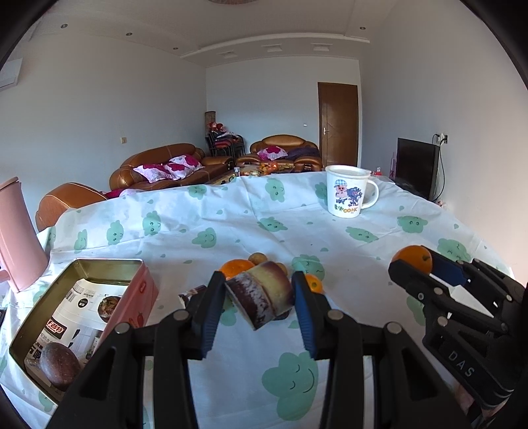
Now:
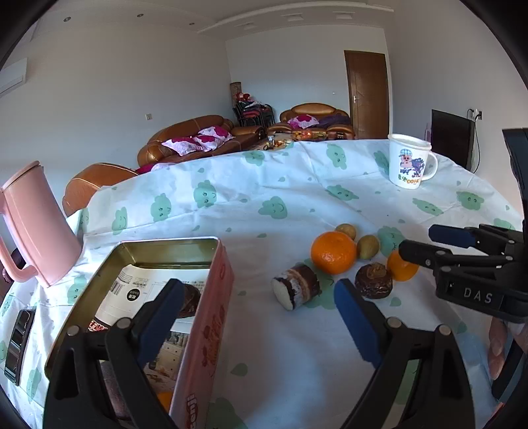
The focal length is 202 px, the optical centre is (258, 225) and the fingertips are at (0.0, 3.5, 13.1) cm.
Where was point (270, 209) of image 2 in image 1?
[202, 239]
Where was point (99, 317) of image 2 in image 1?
[55, 318]
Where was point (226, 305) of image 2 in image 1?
[147, 314]
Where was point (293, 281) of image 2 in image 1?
[191, 297]
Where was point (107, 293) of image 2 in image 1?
[63, 300]
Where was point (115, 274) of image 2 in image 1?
[71, 285]
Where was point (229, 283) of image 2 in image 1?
[151, 297]
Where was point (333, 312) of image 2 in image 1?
[229, 328]
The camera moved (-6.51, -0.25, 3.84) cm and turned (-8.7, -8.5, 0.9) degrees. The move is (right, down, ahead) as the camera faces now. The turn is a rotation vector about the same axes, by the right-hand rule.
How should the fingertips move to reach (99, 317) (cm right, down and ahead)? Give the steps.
Same point in image 1: (55, 318)
Lens distortion: too large to triangulate
Estimated depth ≈ 15.6 cm
Right of the camera ≈ -17.9 cm
Down from the camera ≈ 10.3 cm
Offset = (right, down, depth) - fingertips = (-17.9, 10.3, 15.6) - (0.0, 3.5, 13.1) = (-17.9, 6.8, 2.5) cm
Between the fingers? no
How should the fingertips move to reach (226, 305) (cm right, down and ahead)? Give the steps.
Same point in image 1: (147, 314)
Lens distortion: too large to triangulate
Estimated depth ≈ 17.5 cm
Right of the camera ≈ -2.9 cm
Down from the camera ≈ 7.3 cm
Offset = (right, down, depth) - fingertips = (-2.9, 7.3, 17.5) - (0.0, 3.5, 13.1) = (-2.9, 3.8, 4.4) cm
Between the fingers? no
